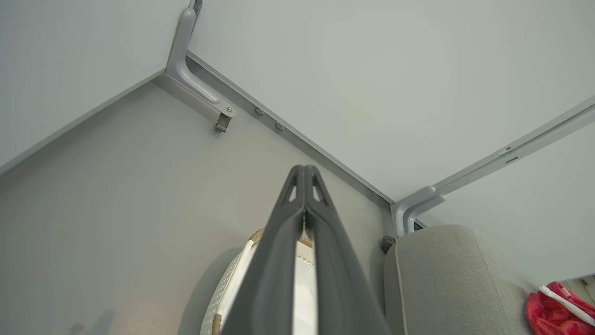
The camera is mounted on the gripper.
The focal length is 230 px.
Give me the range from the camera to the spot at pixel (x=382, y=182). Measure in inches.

34.8in.

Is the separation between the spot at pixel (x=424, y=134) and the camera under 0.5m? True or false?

False.

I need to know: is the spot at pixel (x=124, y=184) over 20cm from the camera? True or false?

True.

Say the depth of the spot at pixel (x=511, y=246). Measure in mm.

982mm.

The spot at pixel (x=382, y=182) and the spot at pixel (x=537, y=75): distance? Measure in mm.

531mm.

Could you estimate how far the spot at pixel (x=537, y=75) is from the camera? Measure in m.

0.540m.

